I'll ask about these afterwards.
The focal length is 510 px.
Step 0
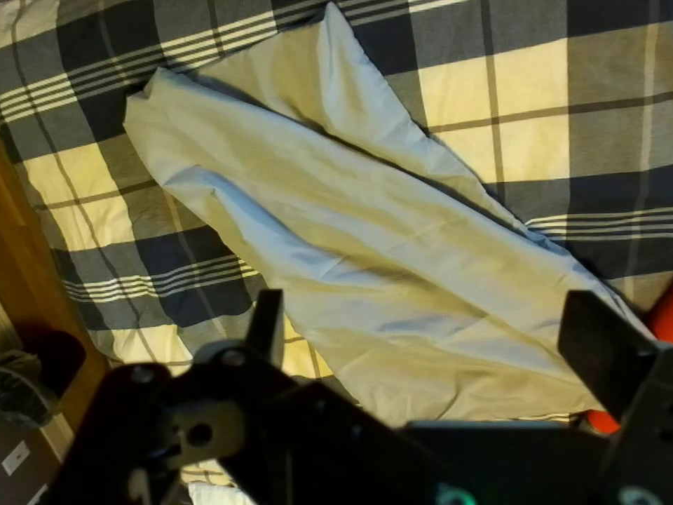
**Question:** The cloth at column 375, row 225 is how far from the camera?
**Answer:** Around 69.0 centimetres

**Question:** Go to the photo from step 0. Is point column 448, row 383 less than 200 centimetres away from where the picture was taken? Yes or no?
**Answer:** Yes

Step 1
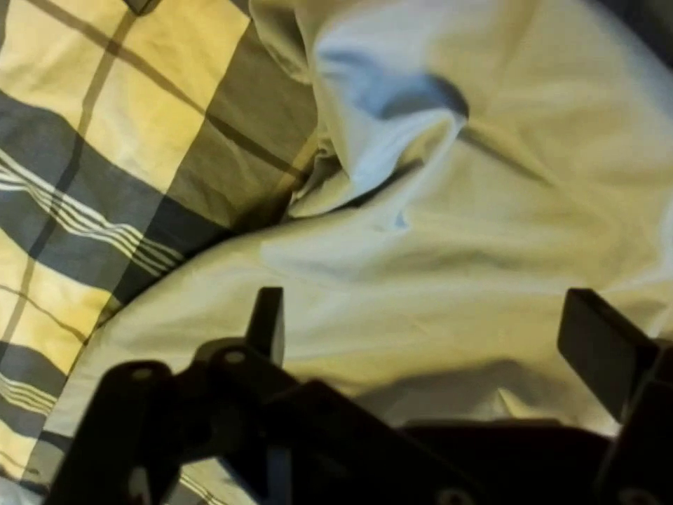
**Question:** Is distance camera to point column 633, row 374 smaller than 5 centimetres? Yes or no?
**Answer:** No

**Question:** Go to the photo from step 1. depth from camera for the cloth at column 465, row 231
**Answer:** Around 38.6 centimetres

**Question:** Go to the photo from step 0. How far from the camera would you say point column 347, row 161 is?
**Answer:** Around 65.1 centimetres

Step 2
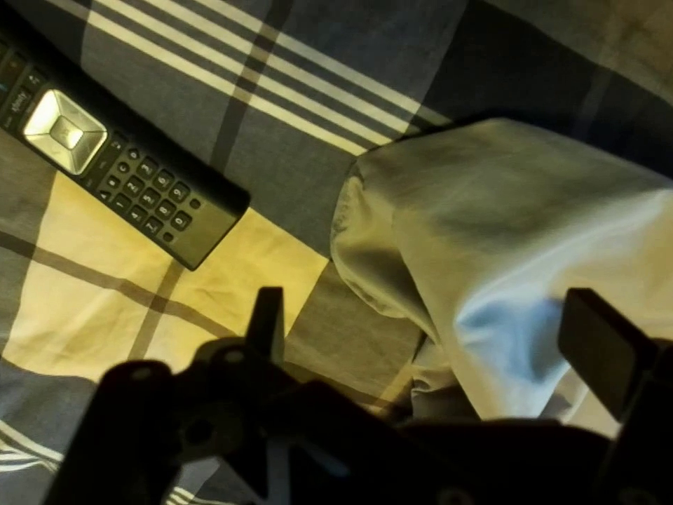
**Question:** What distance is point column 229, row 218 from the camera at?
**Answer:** Around 27.7 centimetres

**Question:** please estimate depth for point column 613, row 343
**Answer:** Around 13.1 centimetres

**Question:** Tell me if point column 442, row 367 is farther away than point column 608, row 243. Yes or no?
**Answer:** Yes

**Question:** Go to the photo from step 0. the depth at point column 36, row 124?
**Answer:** Around 74.7 centimetres

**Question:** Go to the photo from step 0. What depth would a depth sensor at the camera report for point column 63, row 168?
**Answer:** Around 76.5 centimetres

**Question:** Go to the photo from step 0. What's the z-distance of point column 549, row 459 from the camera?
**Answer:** Around 8.8 centimetres

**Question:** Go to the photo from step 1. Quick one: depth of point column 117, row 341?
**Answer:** Around 48.4 centimetres

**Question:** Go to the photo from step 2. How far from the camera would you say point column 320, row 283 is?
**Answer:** Around 30.3 centimetres

